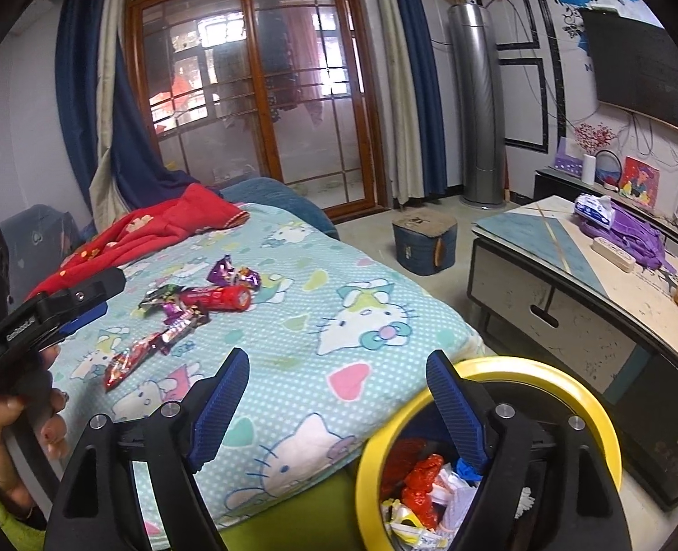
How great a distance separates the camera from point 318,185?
81.72 inches

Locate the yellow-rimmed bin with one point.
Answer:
(606,419)

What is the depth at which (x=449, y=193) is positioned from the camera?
230.0cm

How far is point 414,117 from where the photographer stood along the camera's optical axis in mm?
1724

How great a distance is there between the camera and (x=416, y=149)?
72.61 inches

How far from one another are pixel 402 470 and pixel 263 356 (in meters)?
0.251

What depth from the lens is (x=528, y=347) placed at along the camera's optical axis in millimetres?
744

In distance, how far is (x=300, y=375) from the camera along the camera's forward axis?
21.5 centimetres

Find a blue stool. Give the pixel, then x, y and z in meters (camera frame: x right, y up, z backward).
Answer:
[425,240], at (0.398, 0.160, -1.229)

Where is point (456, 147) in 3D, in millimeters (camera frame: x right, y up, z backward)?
(1035, 1138, -2112)

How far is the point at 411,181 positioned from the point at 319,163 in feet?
2.356

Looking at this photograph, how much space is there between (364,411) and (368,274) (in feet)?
0.612

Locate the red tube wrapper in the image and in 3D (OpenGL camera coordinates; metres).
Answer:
(216,297), at (-0.148, -0.026, -0.311)

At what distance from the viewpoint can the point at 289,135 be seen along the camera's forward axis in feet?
5.908

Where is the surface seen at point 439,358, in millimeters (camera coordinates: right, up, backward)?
(41, -34, -105)

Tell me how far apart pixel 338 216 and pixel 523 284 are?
5.478ft

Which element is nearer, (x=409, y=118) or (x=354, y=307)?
(x=354, y=307)

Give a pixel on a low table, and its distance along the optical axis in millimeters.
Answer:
(565, 275), 503 millimeters

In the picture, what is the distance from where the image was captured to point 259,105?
1561mm

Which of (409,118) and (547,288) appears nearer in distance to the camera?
(547,288)

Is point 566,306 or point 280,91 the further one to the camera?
point 280,91
